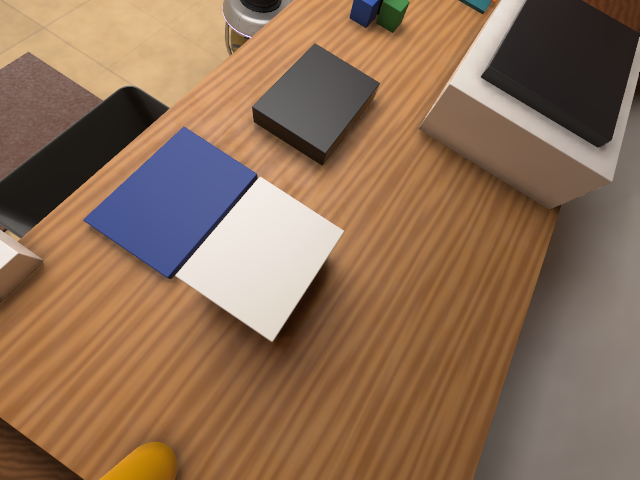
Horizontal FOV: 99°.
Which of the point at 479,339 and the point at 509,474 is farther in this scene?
the point at 509,474

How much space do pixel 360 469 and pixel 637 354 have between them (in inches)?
25.66

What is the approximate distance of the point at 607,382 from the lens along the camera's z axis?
2.006 feet

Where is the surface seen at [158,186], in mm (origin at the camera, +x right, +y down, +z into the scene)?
(-298, -99, 506)

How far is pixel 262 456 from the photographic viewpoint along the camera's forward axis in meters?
0.42

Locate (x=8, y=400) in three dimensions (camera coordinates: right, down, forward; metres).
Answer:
(-0.449, 0.231, 0.396)

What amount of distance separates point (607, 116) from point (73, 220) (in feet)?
3.35

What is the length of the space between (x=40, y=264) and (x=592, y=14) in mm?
1250

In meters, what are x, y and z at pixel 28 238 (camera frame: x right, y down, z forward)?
(-0.493, -0.003, 0.464)

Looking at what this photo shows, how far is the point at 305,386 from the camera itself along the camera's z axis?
1.498 feet

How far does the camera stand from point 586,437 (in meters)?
0.59

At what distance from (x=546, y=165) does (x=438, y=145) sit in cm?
21.6

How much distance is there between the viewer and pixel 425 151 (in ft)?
2.11

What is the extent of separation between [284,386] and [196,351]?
155 millimetres

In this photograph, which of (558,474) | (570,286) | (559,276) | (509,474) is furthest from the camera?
(559,276)

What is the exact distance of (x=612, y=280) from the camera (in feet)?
2.42

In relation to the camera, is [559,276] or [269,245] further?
[559,276]

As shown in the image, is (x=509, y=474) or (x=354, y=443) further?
(x=509, y=474)

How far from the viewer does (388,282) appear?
532mm

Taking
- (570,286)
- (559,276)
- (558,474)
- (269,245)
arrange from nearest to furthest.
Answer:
(269,245) < (558,474) < (570,286) < (559,276)

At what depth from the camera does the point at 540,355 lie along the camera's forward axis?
79.6cm

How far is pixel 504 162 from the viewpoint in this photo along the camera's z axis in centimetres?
60.8

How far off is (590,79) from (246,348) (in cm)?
85.8
